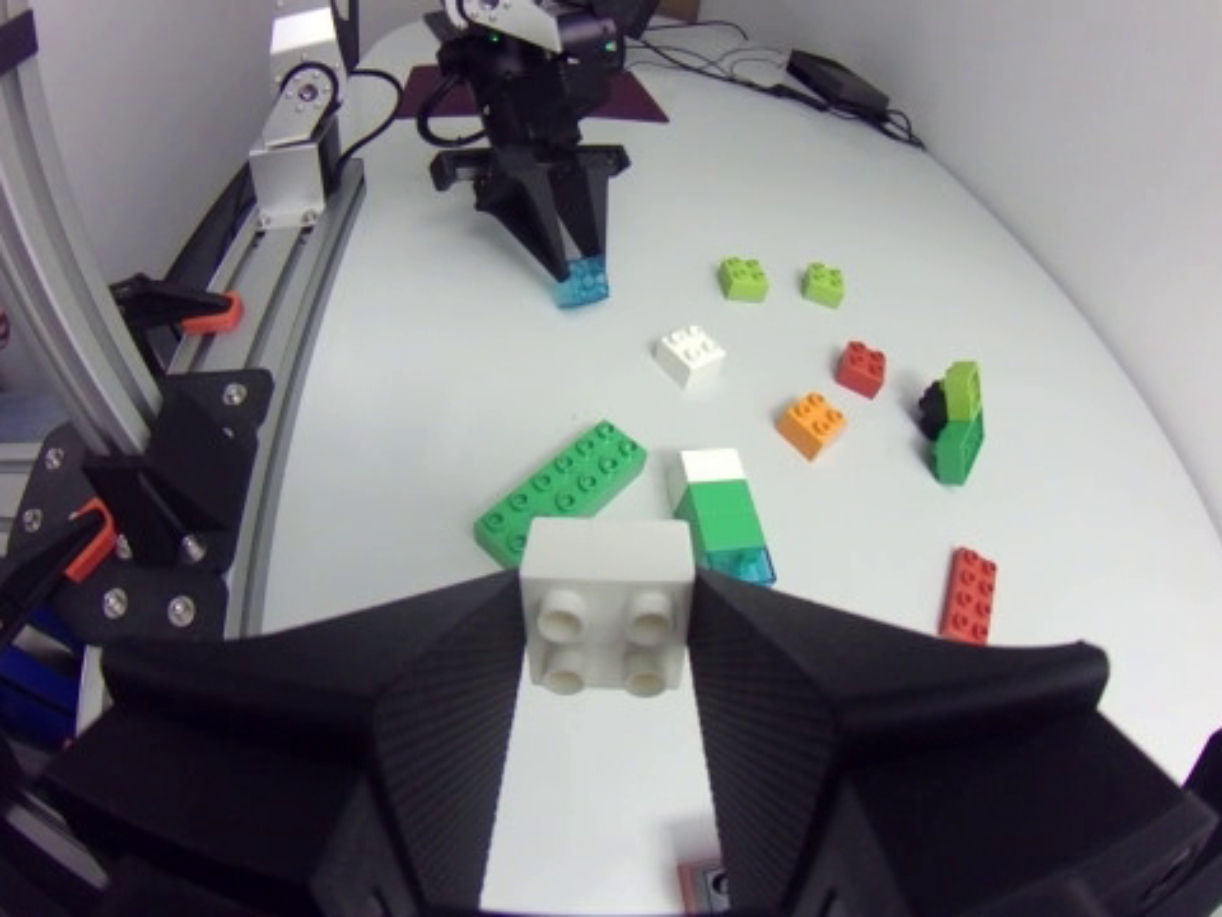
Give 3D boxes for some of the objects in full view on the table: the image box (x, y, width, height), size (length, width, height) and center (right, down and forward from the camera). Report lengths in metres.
- orange lego brick: [776, 392, 69, 69]; [0.033, 0.032, 0.023]; [0.124, -0.018, 0.346] m

